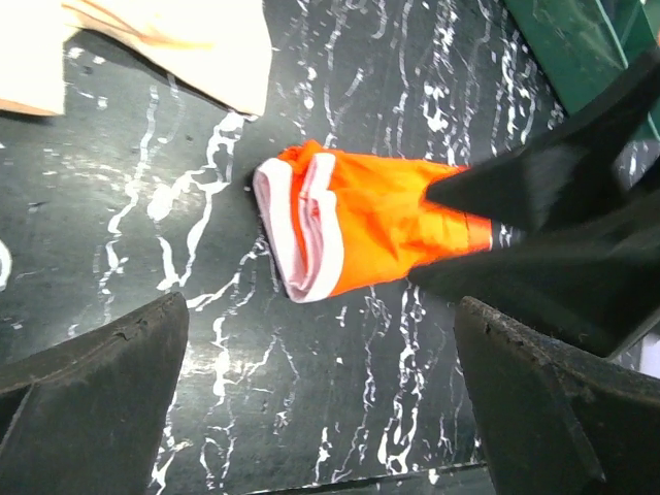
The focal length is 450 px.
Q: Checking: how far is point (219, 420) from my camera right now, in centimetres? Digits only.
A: 29.5
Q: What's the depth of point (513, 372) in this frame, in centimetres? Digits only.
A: 10.3
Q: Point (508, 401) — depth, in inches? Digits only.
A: 4.2
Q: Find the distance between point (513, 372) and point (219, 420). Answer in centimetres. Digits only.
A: 24.0
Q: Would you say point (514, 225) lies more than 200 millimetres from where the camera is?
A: yep
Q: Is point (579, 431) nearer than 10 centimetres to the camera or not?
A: yep
